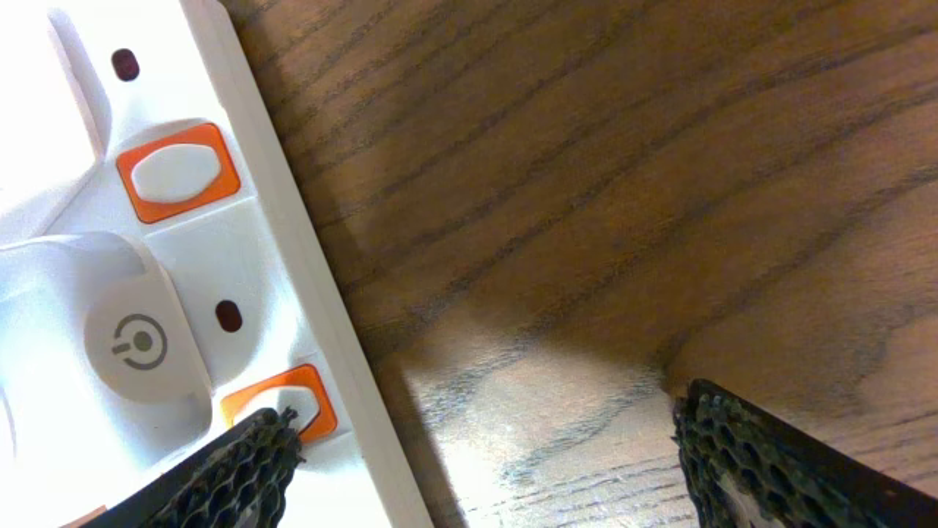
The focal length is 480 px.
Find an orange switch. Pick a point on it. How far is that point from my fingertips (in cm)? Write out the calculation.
Where the fingertips would meet: at (463, 436), depth ~ 9.5 cm
Orange switch: at (178, 170), depth ~ 9.8 cm
Ahead = object depth - fingertip depth = 9.8 - 9.5 = 0.3 cm
Right of the fingertips ~ -5.9 cm
Down from the fingertips ~ -5.4 cm
Total distance = sqrt(ahead**2 + right**2 + down**2) = sqrt(0.3**2 + (-5.9)**2 + (-5.4)**2) = 8.0 cm
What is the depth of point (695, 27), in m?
0.10
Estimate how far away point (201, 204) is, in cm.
9.8
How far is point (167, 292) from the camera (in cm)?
8.8
